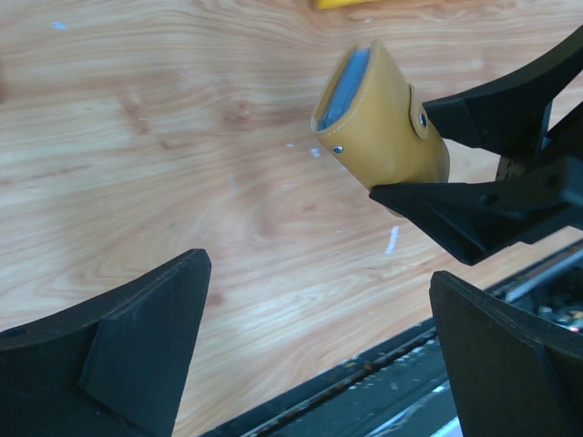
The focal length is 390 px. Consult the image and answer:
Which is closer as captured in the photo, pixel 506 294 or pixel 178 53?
pixel 178 53

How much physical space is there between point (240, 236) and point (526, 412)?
0.307m

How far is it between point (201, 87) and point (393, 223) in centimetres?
24.7

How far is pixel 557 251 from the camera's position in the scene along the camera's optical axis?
1.938 ft

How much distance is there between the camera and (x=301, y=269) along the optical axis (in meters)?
0.394

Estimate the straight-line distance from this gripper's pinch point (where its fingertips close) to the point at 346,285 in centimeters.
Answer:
27.9

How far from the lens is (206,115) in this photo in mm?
349

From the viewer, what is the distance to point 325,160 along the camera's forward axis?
1.319 ft

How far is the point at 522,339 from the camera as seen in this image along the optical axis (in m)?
0.077

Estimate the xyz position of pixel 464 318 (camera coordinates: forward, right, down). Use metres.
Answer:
(0.108, 0.049, 0.028)

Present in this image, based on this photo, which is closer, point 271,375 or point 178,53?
point 178,53

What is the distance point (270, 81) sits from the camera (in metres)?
0.374

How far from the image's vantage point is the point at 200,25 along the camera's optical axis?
34.5 centimetres

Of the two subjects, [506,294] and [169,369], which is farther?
[506,294]

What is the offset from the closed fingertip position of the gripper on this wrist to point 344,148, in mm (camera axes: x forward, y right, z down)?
(69, 21, -59)

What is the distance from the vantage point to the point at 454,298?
0.382ft

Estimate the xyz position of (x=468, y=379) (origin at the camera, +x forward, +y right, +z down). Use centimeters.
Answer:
(10.4, 4.9, 4.4)

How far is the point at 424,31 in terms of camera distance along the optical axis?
455 millimetres

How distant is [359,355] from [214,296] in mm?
180

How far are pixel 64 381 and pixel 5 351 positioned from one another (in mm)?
14

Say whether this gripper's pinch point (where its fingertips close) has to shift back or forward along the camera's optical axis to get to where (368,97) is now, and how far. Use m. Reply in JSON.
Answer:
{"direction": "forward", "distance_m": 0.055}

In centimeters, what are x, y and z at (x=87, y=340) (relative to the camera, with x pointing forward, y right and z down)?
(8.0, -4.0, 2.4)

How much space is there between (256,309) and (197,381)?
0.081 meters

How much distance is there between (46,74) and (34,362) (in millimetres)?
300

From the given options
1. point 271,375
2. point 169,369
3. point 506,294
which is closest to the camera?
point 169,369

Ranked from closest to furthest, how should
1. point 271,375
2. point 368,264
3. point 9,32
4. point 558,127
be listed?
1. point 558,127
2. point 9,32
3. point 271,375
4. point 368,264

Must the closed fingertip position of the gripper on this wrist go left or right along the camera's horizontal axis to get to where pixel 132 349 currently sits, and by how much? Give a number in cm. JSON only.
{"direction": "left", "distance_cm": 4.7}
